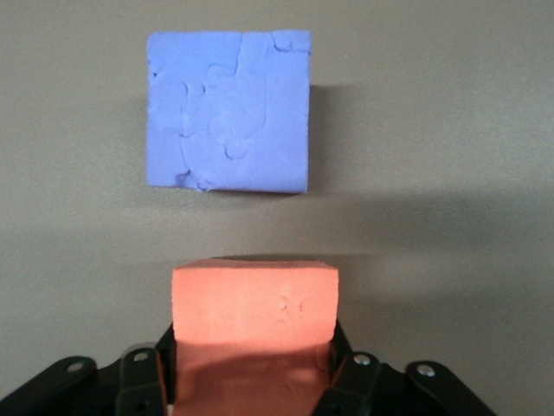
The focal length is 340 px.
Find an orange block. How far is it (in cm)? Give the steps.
Pixel: (254, 321)
Endpoints: (175, 337), (331, 337)
Size in pixels = 331 − 175 = 156 px
Physical size ≈ 6.1 cm
Depth = focal length × physical size / size in pixels = 340 × 6.1 / 156 = 13.3 cm
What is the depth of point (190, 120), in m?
0.125
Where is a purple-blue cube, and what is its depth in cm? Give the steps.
Pixel: (229, 91)
Endpoints: (148, 110), (308, 111)
Size in pixels = √((308 − 148)² + (111 − 110)²) = 160 px
Physical size ≈ 6.0 cm
Depth = focal length × physical size / size in pixels = 340 × 6.0 / 160 = 12.8 cm
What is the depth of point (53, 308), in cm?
19.7
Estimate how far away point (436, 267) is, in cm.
17.8
